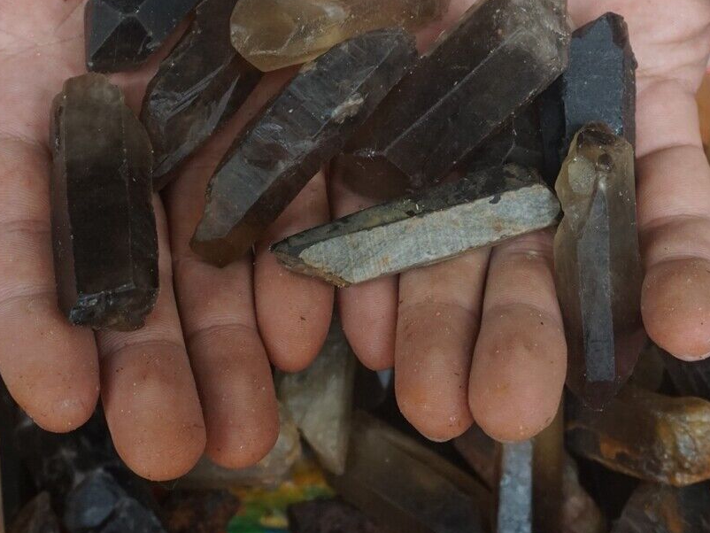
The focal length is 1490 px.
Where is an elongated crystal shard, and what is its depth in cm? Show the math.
Pixel: (598, 265)
Edge pixels: (595, 123), (600, 406)
Size in pixels = √((600 − 595)² + (406 − 123)²) = 283 px
True size ≈ 5.4 cm
Distance from the camera = focal length × true size ÷ size in pixels = 1490 × 5.4 ÷ 283 = 28.4 cm
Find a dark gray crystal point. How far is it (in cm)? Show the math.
Pixel: (423, 227)
Edge pixels: (284, 264), (551, 193)
Size in pixels = √((551 − 284)² + (264 − 193)²) = 276 px
True size ≈ 5.4 cm
Distance from the camera = focal length × true size ÷ size in pixels = 1490 × 5.4 ÷ 276 = 29.2 cm
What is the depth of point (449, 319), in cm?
27.9
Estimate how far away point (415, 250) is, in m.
0.29
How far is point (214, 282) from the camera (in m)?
0.29
